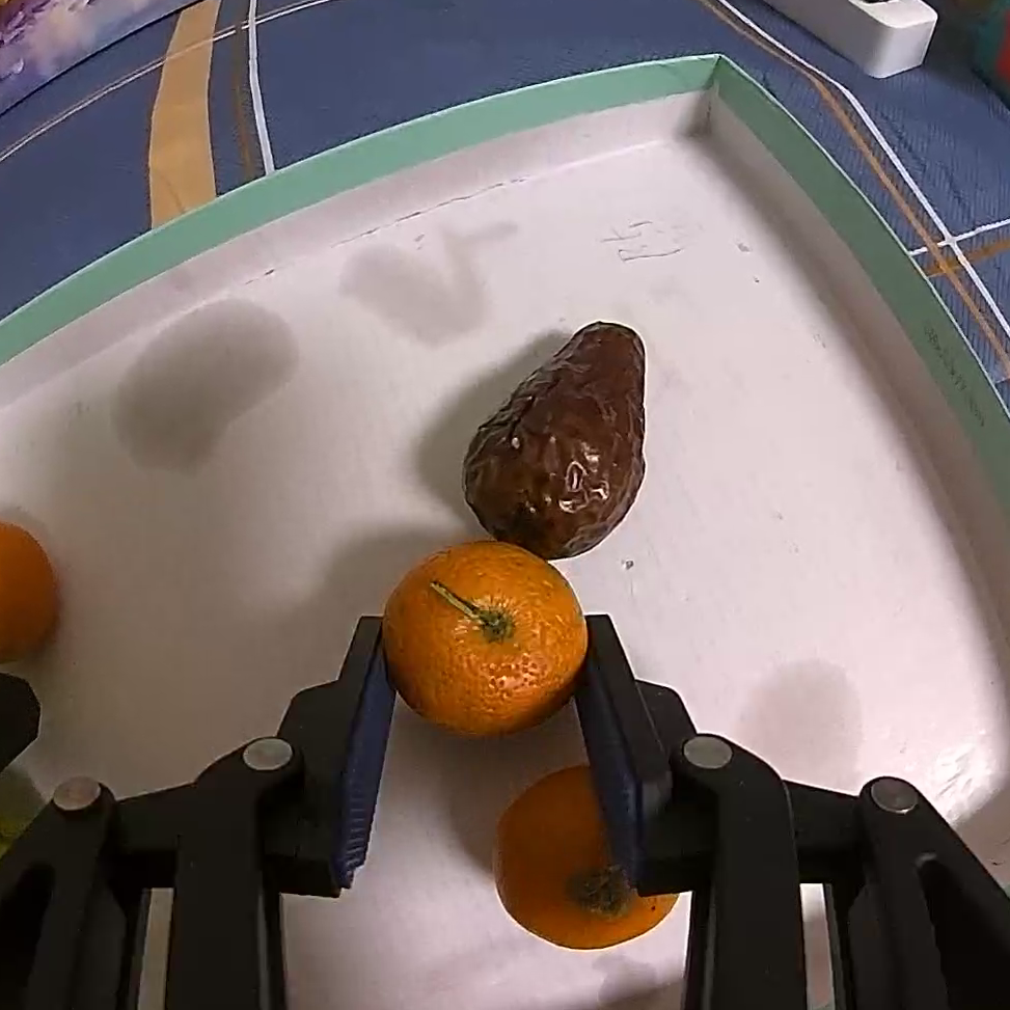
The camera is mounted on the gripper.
- I'm about to grab the orange at x=483, y=627. How wide is it?
- 34 millimetres
- How far into the scene is the brown avocado at x=552, y=472, counting from the camera?
- I'd say 112 millimetres.
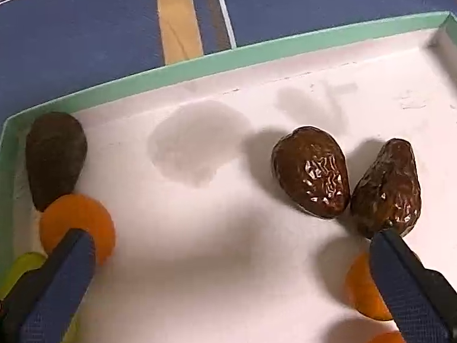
- I'm about to grab the dark brown fruit at x=308, y=162. How wide is it?
- 32 millimetres
- How far into the scene is the dark brown fruit at x=308, y=162, counting from the camera?
- I'd say 160 millimetres.
